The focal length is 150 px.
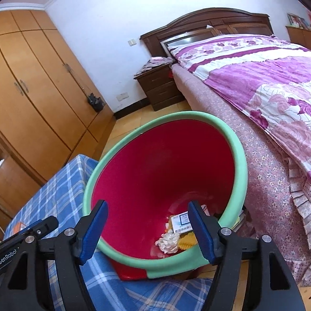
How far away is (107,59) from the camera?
1.65 m

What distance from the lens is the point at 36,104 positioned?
0.86 metres

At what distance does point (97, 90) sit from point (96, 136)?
0.85m

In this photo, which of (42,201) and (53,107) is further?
(53,107)

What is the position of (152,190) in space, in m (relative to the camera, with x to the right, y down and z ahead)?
(-0.006, 0.082, 0.350)

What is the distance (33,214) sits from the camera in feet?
1.03

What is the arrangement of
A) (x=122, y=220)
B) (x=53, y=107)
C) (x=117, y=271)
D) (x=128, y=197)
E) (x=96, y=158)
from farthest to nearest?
(x=96, y=158) > (x=53, y=107) > (x=128, y=197) > (x=122, y=220) > (x=117, y=271)

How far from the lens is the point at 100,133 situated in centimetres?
169.3

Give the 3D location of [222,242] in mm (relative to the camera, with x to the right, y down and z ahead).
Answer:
(37, 47, 65)

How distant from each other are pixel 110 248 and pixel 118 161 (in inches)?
6.76

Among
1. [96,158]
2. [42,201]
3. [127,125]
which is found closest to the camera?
[42,201]

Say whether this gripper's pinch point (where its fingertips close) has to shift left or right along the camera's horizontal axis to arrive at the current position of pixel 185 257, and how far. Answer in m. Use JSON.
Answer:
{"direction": "right", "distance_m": 0.034}

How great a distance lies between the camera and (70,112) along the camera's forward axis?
49.77 inches

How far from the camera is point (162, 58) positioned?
59.62 inches

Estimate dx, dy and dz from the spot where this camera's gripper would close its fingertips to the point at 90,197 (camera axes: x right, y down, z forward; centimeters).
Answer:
(-10.3, 2.5, 9.1)

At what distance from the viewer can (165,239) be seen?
28.1cm

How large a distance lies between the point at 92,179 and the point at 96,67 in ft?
6.82

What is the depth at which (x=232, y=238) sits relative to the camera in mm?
63

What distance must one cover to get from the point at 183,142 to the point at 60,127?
123.0 cm

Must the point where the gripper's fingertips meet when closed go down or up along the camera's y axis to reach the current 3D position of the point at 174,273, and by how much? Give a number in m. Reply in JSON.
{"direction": "down", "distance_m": 0.079}

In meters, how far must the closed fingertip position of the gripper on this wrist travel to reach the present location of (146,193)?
0.22

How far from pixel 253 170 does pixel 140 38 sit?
1990mm

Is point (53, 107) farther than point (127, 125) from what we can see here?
No

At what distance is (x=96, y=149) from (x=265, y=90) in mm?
1559

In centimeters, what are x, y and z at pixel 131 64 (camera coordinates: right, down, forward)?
(-31.2, -124.0, 172.9)

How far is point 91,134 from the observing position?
59.58 inches

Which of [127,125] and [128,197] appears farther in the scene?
[127,125]
